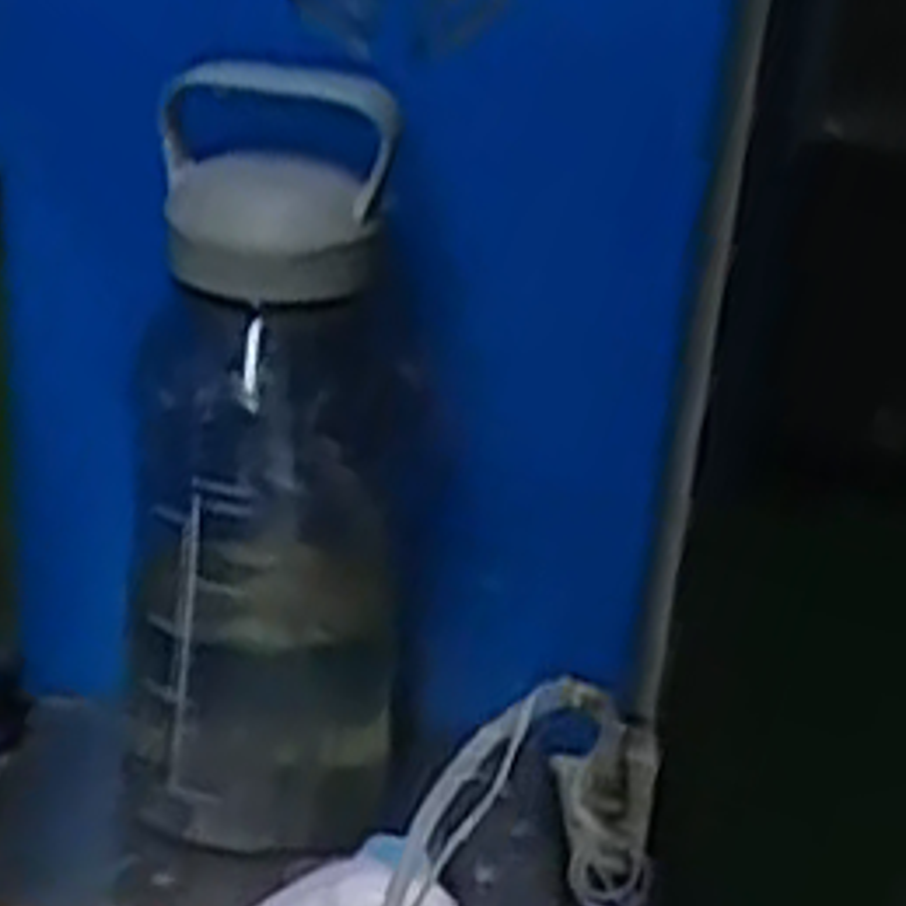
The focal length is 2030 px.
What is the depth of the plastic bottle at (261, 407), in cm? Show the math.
Opposite edges: (265, 63), (261, 853)
Physical size ≈ 31.8 cm
Apparent size = √((265 - 261)² + (853 - 63)²) = 790 px
Distance from the camera = focal length · physical size / apparent size = 2030 · 31.8 / 790 = 81.7 cm
